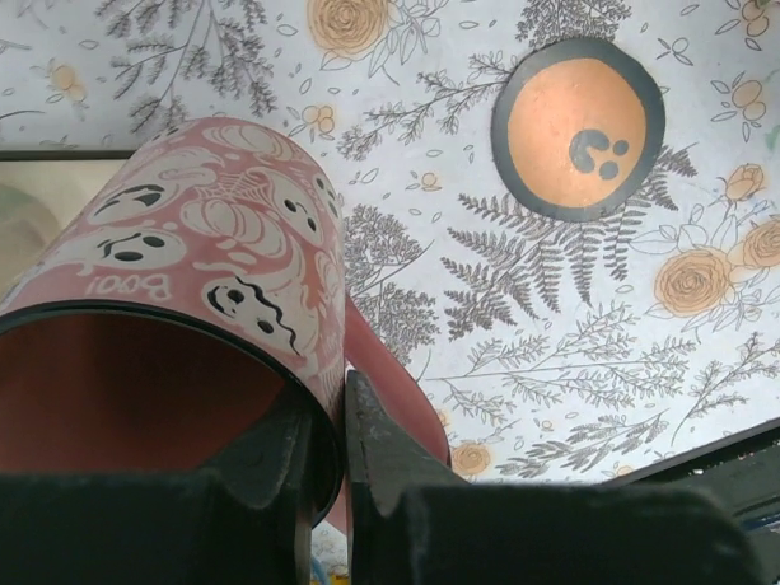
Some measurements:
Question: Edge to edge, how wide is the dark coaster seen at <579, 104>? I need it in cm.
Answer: About 8.7 centimetres, judging by the image.

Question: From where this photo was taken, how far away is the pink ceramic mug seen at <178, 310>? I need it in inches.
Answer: The depth is 3.8 inches.

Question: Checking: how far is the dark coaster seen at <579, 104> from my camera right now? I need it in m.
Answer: Around 0.272 metres.

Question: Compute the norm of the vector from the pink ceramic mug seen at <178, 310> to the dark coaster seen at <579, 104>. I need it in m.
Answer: approx 0.253 metres

